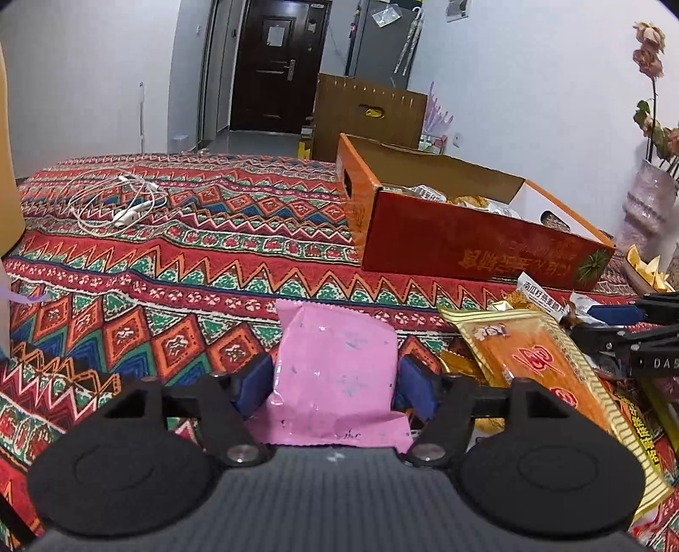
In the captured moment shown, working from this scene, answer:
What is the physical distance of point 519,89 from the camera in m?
1.055

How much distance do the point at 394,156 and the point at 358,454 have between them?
423 millimetres

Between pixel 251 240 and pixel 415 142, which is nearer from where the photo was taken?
pixel 251 240

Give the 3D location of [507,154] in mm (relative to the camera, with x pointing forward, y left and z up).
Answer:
(1198, -766, 576)

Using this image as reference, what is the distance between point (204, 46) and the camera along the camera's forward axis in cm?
230.2

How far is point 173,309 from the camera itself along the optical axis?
0.184 meters

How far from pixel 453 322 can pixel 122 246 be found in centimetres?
26.5

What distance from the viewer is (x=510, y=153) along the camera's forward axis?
46.47 inches

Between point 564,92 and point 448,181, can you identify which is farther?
point 564,92

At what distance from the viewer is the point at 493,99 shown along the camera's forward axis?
1.257m

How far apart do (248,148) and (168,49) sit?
1.642 m

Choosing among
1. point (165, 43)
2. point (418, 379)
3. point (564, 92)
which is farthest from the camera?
point (165, 43)

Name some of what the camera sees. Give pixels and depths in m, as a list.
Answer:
- patterned tablecloth (170, 263): 0.220 m
- pink snack packet (335, 357): 0.139 m
- brown cardboard box (365, 115): 0.975 m

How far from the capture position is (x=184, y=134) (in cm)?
244.2

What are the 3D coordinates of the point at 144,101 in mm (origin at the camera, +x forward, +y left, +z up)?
(1853, 1524, 1430)

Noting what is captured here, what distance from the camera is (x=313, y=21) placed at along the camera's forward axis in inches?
126.35

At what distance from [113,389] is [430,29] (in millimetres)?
2873

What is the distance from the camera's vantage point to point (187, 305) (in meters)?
0.189
